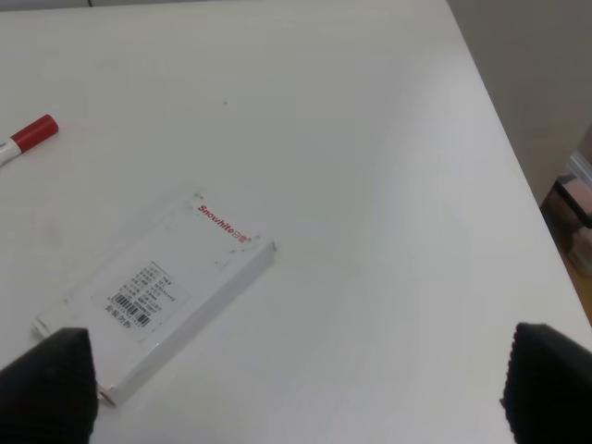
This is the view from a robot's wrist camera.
The spot at pixel (279, 53) and the spot at pixel (491, 328) differ in depth, and the closer of them is the spot at pixel (491, 328).
The depth at the spot at pixel (279, 424) is 13.4 inches.
Between the spot at pixel (448, 169) and the spot at pixel (445, 382), the greater distance from the camera belongs to the spot at pixel (448, 169).
